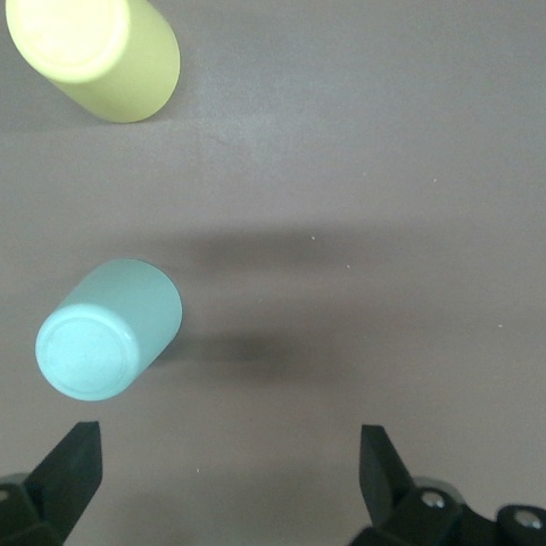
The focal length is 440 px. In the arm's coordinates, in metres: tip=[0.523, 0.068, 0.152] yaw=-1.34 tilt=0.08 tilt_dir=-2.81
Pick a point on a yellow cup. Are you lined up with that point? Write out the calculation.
Yellow cup: at (98, 51)
Going straight down, the gripper lands at: (245, 316)
Gap right in the image: about -0.062 m
Gap up in the image: about 0.152 m
Image right, in the arm's axes = (cos(yaw), sin(yaw)) = (cos(-1.34), sin(-1.34)) = (0.229, -0.973)
Image up, in the arm's axes = (-sin(yaw), cos(yaw)) = (0.973, 0.229)
Move = gap right * image right + gap up * image up = -0.062 * (0.229, -0.973) + 0.152 * (0.973, 0.229) = (0.134, 0.095) m
Goal = tip + move = (0.523, 0.068) + (0.134, 0.095) = (0.657, 0.163) m
Length of the move = sqrt(0.134^2 + 0.095^2) = 0.164 m
Lined up (within 0.02 m)? 0.164 >= 0.02, so no
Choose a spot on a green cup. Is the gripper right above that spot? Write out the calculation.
Green cup: at (108, 330)
Going straight down, the gripper lands at: (245, 316)
Gap right in the image: about -0.069 m
Gap up in the image: about 0.018 m, ignoring height (the point only appears below the landing spot because of the viewpoint)
Image right, in the arm's axes = (cos(yaw), sin(yaw)) = (cos(-1.34), sin(-1.34)) = (0.229, -0.973)
Image up, in the arm's axes = (-sin(yaw), cos(yaw)) = (0.973, 0.229)
Move = gap right * image right + gap up * image up = -0.069 * (0.229, -0.973) + 0.018 * (0.973, 0.229) = (0.002, 0.071) m
Goal = tip + move = (0.523, 0.068) + (0.002, 0.071) = (0.525, 0.139) m
Length of the move = sqrt(0.002^2 + 0.071^2) = 0.071 m
Lined up (within 0.02 m)? 0.071 >= 0.02, so no
